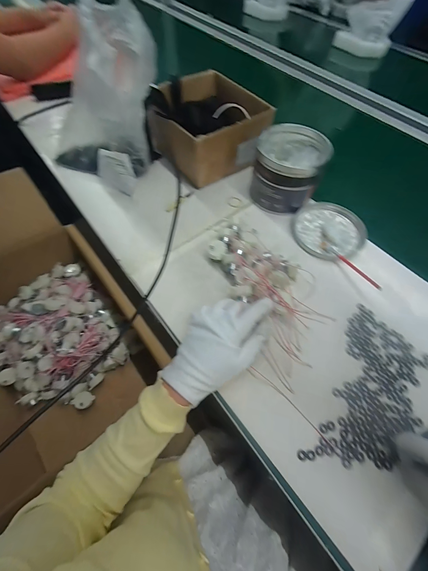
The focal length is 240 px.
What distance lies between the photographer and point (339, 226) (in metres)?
0.450

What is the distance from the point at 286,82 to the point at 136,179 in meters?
1.387

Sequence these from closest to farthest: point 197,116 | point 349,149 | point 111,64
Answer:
1. point 111,64
2. point 197,116
3. point 349,149

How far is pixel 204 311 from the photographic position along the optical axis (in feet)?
1.083

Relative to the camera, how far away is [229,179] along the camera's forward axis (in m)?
0.502

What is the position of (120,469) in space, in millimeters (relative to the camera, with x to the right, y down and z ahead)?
(-109, 215, 279)

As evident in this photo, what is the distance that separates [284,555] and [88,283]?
0.598 m

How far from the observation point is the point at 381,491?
267 mm

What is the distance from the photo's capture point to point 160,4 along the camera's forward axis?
3.297 ft

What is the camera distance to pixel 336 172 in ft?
5.917

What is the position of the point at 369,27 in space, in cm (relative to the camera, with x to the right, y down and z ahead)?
(52.4, -87.0, 80.3)

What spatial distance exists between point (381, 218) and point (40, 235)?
1.797m

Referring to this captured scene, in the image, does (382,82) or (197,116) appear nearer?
(197,116)

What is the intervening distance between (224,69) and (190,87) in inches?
44.73

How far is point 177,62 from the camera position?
4.154 feet

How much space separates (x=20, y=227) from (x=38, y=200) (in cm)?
7.3

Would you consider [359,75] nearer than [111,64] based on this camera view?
No

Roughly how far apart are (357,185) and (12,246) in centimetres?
195.8

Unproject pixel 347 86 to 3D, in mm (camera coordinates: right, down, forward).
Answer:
(544, -807, 969)

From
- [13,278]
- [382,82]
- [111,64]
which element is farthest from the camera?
[382,82]

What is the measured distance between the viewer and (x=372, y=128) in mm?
1530

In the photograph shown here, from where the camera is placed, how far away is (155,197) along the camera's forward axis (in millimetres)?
482

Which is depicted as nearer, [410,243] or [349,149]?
[410,243]
